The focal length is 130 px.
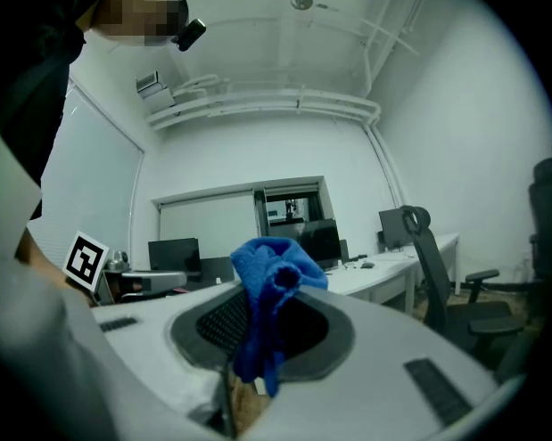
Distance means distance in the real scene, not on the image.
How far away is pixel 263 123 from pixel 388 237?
83.98 inches

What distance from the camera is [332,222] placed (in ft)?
3.835

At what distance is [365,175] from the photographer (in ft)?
5.300

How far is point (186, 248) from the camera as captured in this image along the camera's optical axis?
42.53 inches

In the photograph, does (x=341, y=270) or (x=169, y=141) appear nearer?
(x=341, y=270)

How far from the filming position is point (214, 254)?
4.635 feet

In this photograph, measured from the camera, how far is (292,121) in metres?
1.698

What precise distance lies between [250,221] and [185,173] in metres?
1.027

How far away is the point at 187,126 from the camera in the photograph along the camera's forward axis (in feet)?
5.145

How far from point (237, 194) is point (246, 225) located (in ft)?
1.308

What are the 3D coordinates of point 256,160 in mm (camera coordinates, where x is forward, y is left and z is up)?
(1510, 230, 714)

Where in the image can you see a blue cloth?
[271,277]

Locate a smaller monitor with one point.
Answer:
[394, 227]

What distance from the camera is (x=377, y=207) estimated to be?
154.6 cm

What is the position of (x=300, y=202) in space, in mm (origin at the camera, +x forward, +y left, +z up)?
(1816, -329, 242)

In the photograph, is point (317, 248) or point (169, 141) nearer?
point (317, 248)

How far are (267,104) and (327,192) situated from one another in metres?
1.336

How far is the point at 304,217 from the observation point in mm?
1785
